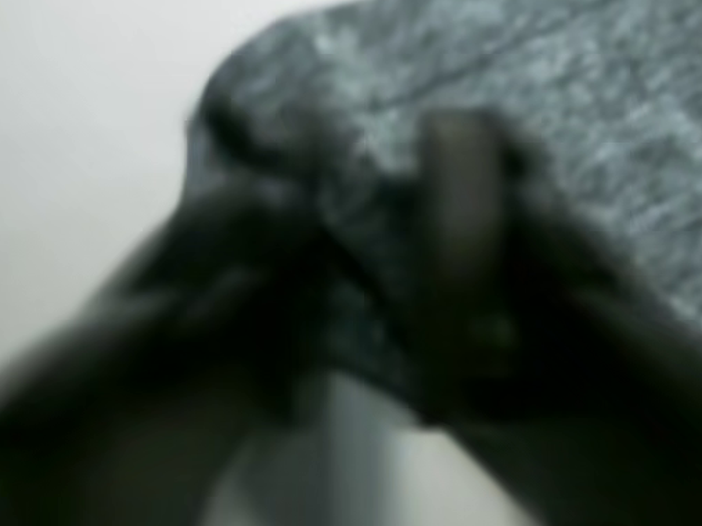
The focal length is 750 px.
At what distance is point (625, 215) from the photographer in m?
0.135

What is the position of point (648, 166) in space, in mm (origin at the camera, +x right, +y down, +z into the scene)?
(56, -18, 137)

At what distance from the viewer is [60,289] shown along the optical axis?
0.399 ft

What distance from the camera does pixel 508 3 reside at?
0.137 meters

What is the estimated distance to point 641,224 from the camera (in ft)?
0.444

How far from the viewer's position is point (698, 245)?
0.136m

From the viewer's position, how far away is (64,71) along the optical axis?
0.127 m

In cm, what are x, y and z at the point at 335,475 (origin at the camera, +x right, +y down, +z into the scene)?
(-0.2, 3.2, 11.8)

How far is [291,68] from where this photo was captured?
127 mm

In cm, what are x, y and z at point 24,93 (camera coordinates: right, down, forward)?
(-5.4, -2.8, 12.6)

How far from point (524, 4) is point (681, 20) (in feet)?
0.108

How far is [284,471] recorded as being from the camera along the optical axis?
117 mm

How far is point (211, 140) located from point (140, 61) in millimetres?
19

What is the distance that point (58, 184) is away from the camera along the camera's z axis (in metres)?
0.124
